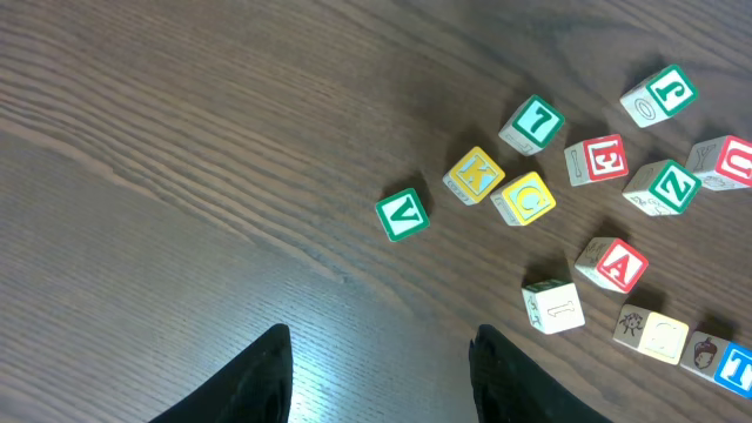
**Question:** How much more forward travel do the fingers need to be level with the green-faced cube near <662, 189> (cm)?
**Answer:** Approximately 18.1 centimeters.

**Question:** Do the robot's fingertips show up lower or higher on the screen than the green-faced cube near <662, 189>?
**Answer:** The robot's fingertips are lower in the frame.

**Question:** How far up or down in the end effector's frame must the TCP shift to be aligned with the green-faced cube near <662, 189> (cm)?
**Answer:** The up/down offset of the green-faced cube near <662, 189> from the tool axis, in the tool frame, is 3.3 centimeters down.

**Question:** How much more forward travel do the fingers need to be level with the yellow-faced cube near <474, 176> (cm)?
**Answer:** Approximately 18.4 centimeters.

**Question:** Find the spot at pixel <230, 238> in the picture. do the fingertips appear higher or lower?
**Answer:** In the picture, the fingertips appear lower than the spot at pixel <230, 238>.

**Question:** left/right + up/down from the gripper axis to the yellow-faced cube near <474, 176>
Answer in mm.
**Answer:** The gripper should go 68 millimeters right and 25 millimeters down.

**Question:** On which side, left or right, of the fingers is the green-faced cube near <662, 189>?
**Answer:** From what I can see, right.

